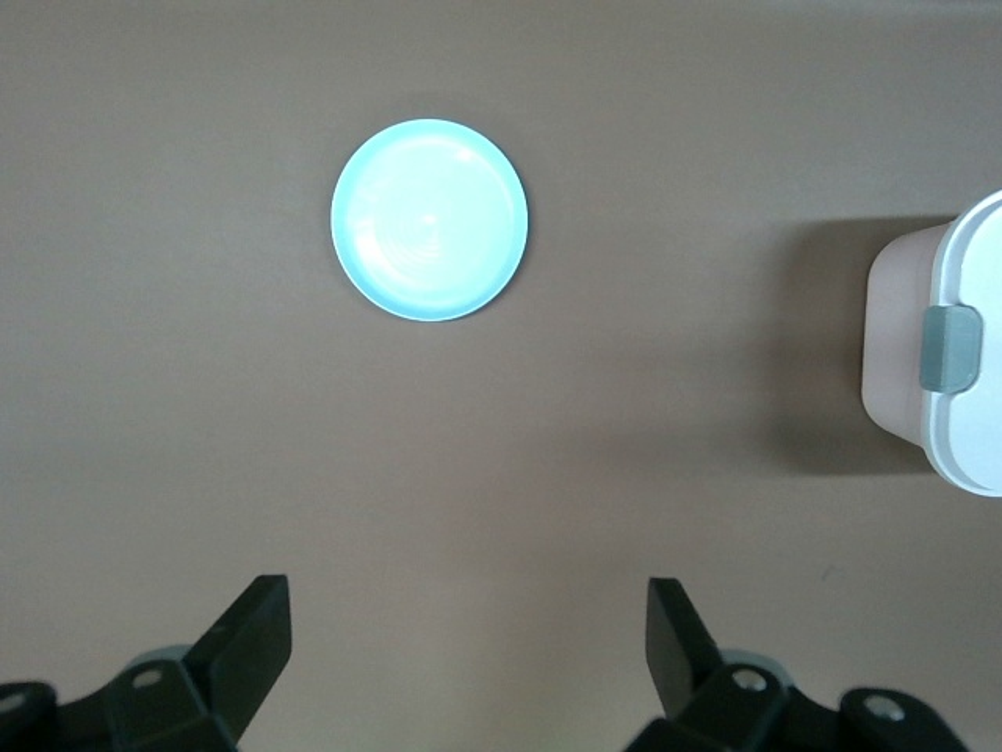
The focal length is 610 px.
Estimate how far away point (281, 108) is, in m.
0.57
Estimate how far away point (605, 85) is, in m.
0.57
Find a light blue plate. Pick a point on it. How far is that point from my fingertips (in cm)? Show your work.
Where the fingertips would meet: at (467, 612), depth ≈ 16.4 cm
Light blue plate: at (429, 212), depth ≈ 58.5 cm
Ahead = object depth - fingertip depth = 58.5 - 16.4 = 42.1 cm
Right of the fingertips ≈ -6.3 cm
Down from the fingertips ≈ -22.7 cm
Straight-line distance = √(ahead² + right² + down²) = √(42.1² + (-6.3)² + (-22.7)²) = 48.2 cm
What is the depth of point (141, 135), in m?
0.58
